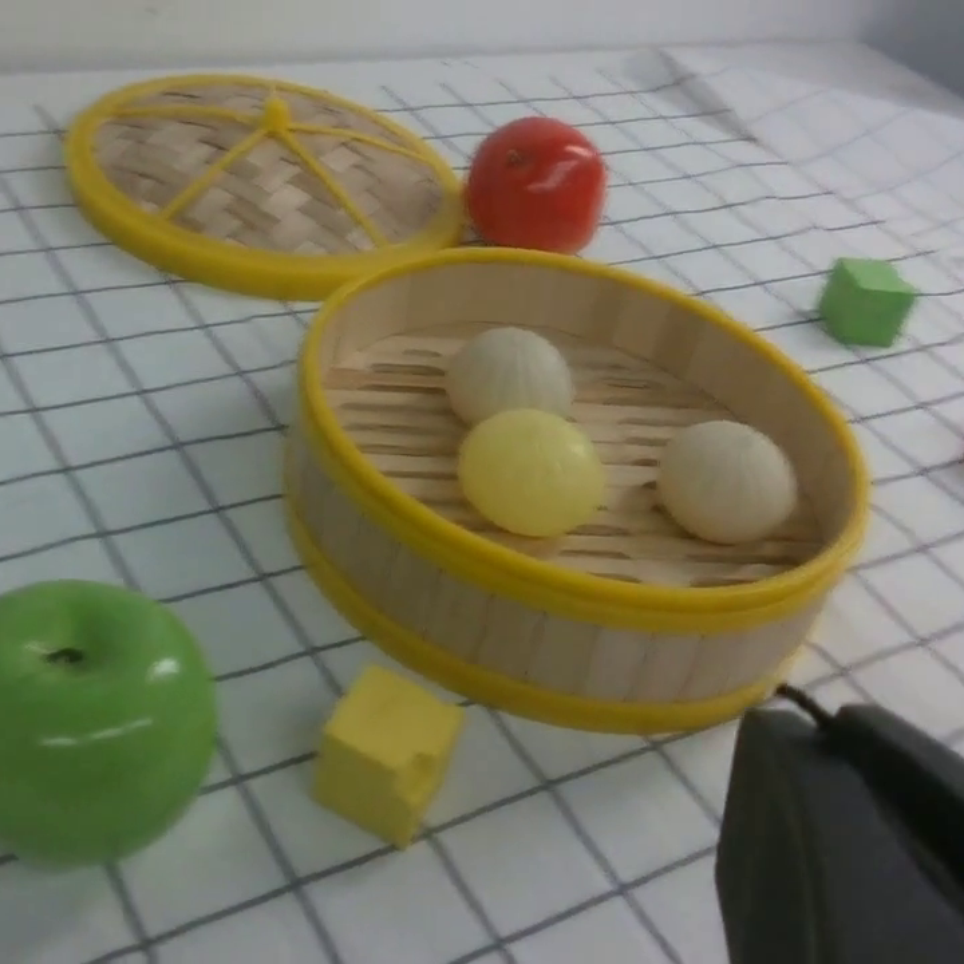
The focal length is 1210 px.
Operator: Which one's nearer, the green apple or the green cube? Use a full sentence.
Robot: Out of the green apple and the green cube, closest to the camera is the green apple.
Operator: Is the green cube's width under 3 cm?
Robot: Nope.
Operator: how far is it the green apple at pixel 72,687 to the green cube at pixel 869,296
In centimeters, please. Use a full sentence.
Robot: The green apple at pixel 72,687 and the green cube at pixel 869,296 are 49.9 cm apart.
